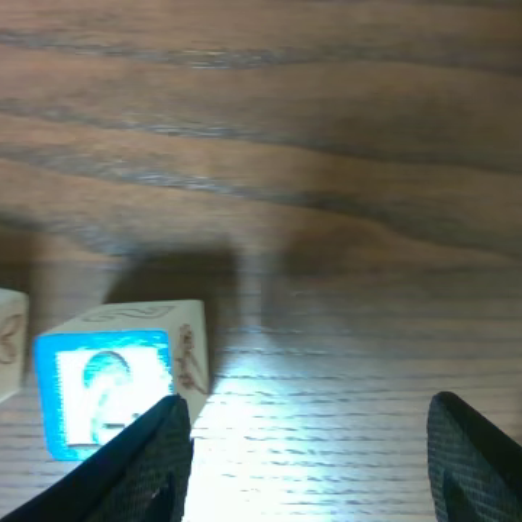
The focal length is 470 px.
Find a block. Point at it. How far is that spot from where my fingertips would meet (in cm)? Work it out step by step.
Where the fingertips would meet: at (302, 431), depth ≈ 9.5 cm
Block: at (122, 357), depth ≈ 10.4 cm
Ahead = object depth - fingertip depth = 10.4 - 9.5 = 0.9 cm
Right of the fingertips ≈ -4.0 cm
Down from the fingertips ≈ -1.3 cm
Straight-line distance = √(ahead² + right² + down²) = √(0.9² + (-4.0)² + (-1.3)²) = 4.3 cm
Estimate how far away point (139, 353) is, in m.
0.104
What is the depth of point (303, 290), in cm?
12.8
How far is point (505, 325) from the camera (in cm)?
12.7
